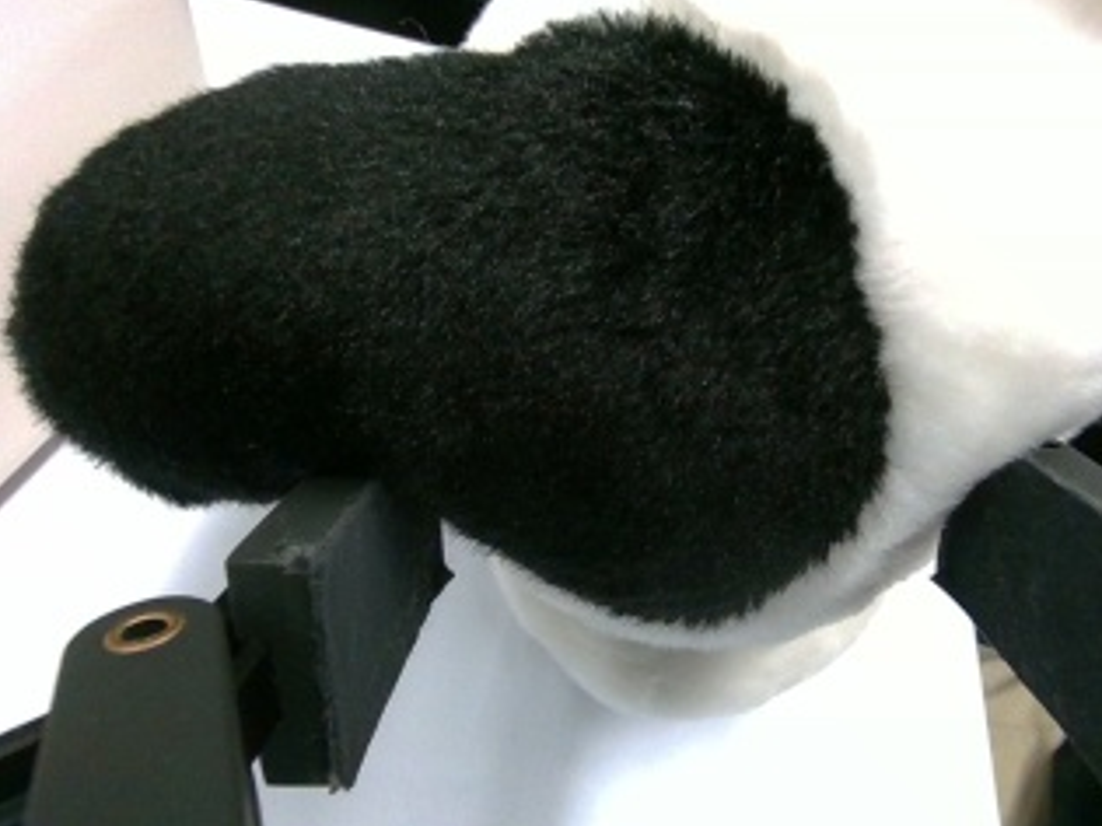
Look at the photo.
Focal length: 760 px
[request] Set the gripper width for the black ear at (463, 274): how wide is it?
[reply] approximately 4.7 centimetres
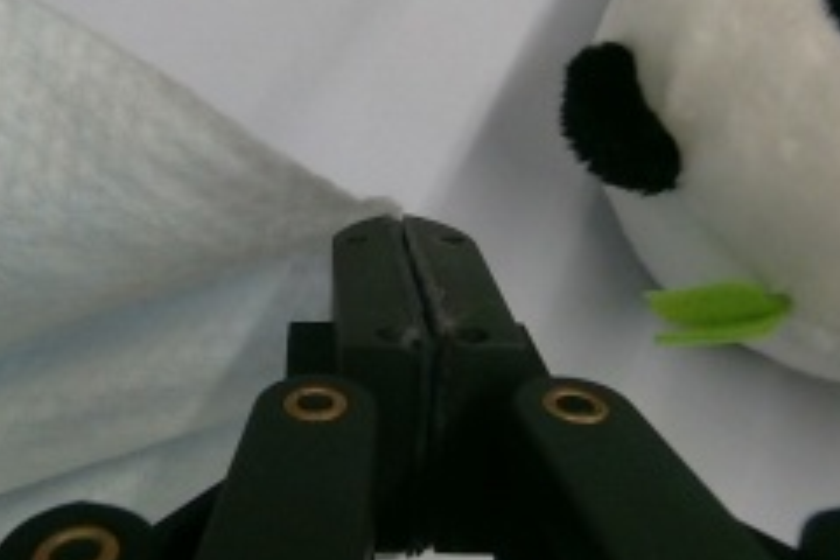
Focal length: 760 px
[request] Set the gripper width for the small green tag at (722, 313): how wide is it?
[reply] approximately 1.3 centimetres
